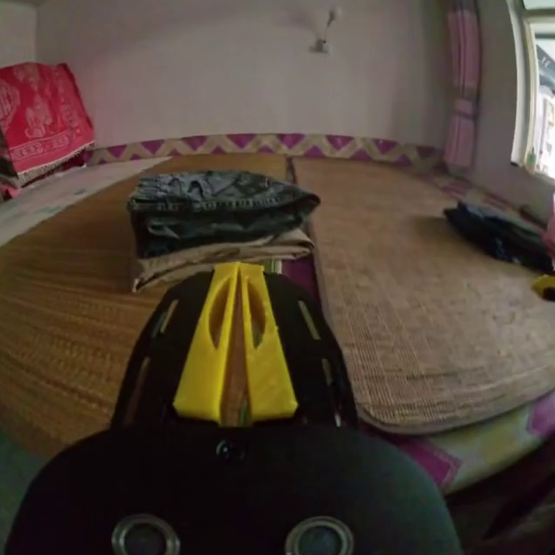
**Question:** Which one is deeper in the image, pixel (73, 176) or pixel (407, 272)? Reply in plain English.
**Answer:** Pixel (73, 176) is further.

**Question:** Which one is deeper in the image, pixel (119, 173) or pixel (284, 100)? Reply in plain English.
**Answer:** Pixel (284, 100) is further.

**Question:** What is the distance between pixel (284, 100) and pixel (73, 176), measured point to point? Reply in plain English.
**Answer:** That's roughly 237 cm.

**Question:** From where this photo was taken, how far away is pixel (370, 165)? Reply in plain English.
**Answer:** It's roughly 210 cm from the lens.

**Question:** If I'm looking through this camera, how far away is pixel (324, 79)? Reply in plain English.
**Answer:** That's 192 cm.

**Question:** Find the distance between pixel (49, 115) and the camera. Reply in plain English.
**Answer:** The depth is 160 cm.

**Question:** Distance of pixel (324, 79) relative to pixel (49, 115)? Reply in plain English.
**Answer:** Looks like 306 cm.

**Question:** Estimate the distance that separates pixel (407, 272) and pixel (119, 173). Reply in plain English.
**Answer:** My estimate is 225 cm.

